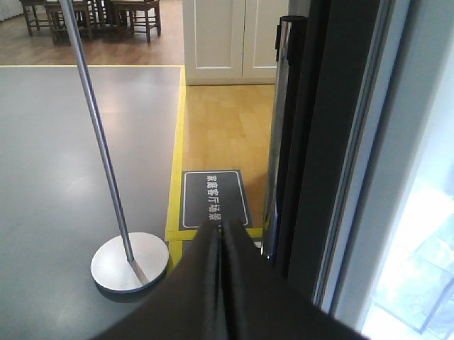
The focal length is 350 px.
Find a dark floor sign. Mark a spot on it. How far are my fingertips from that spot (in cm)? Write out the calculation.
Where the fingertips would meet: pixel (220, 243), depth ≈ 12.0 cm
Dark floor sign: pixel (213, 196), depth ≈ 169.1 cm
Forward = object depth - fingertip depth = 169.1 - 12.0 = 157.1 cm
Right of the fingertips ≈ -2.9 cm
Down from the fingertips ≈ 16.7 cm
Distance = √(forward² + right² + down²) = √(157.1² + (-2.9)² + 16.7²) = 158.0 cm
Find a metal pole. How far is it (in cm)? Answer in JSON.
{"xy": [69, 21], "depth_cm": 82.5}
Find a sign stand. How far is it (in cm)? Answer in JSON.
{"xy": [118, 273], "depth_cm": 124.7}
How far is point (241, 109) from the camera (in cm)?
262.8
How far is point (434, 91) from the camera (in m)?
0.248
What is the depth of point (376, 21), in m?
0.243
